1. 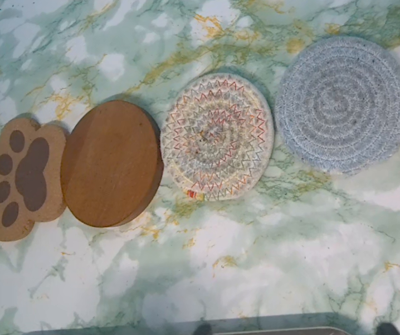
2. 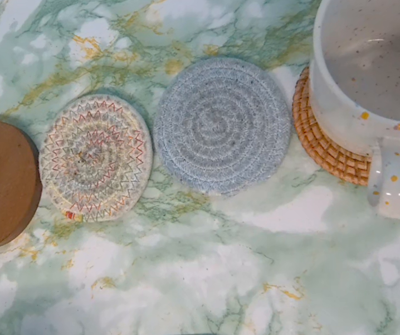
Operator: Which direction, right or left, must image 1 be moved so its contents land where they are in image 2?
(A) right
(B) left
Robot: (B)
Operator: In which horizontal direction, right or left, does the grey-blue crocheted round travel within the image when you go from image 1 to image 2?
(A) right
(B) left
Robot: (B)
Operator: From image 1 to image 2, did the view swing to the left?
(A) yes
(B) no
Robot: (B)
